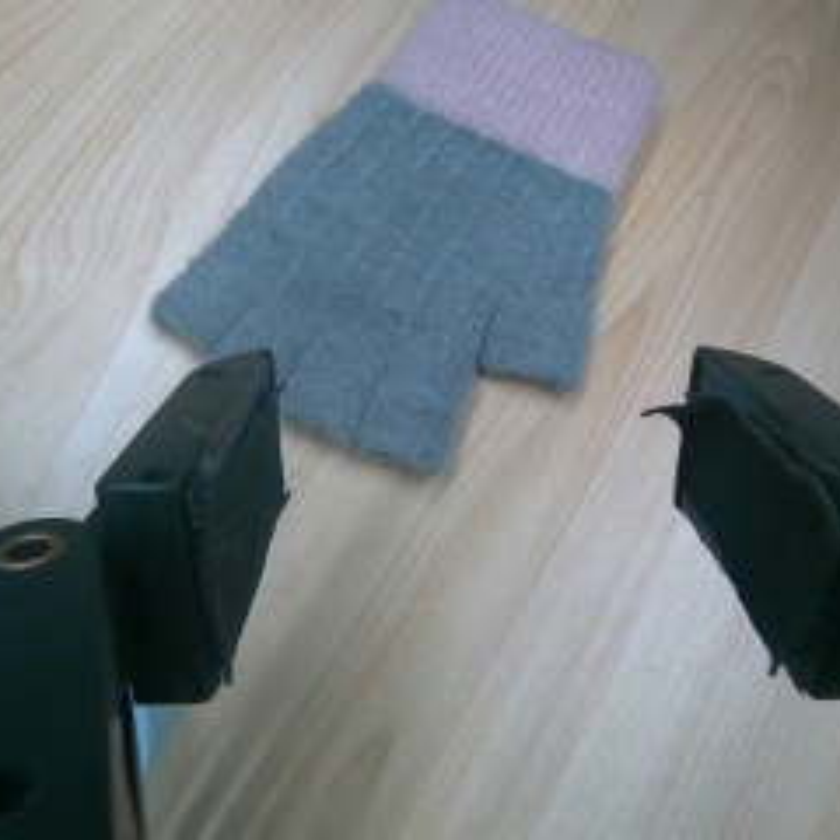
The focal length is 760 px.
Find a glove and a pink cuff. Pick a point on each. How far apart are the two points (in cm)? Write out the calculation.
Glove: pixel (400, 264), depth ≈ 21.8 cm
Pink cuff: pixel (537, 85), depth ≈ 23.5 cm
Gap across the image ≈ 7.2 cm
Depth gap = 23.5 − 21.8 = 1.7 cm
Straight-line distance = √(gap across the image² + depth gap²) = √(7.2² + 1.7²) = 7.4 cm
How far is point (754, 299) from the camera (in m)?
0.236
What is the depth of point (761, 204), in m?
0.249
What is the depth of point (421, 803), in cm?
18.2
